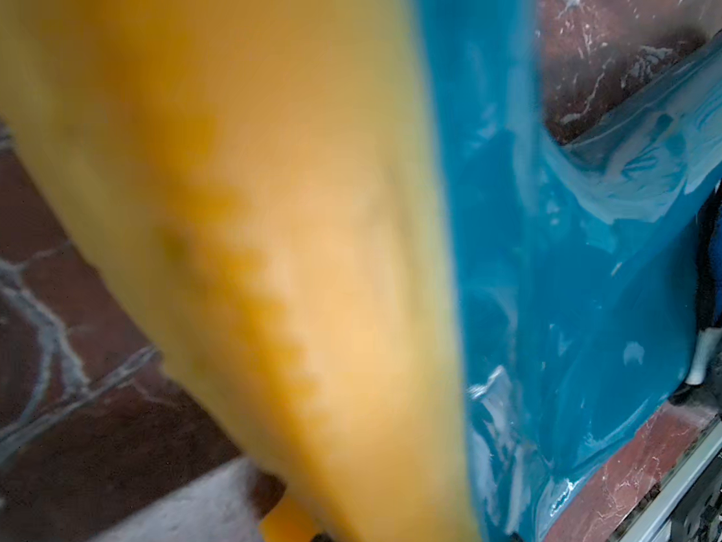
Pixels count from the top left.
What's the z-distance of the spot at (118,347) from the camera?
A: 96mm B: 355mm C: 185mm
A

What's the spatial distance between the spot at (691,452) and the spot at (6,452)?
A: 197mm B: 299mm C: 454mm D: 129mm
C

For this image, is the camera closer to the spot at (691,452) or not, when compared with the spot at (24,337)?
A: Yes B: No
B

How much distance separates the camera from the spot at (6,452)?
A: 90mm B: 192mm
A

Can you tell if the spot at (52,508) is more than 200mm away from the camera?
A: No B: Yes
A

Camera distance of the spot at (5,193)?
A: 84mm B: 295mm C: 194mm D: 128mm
A

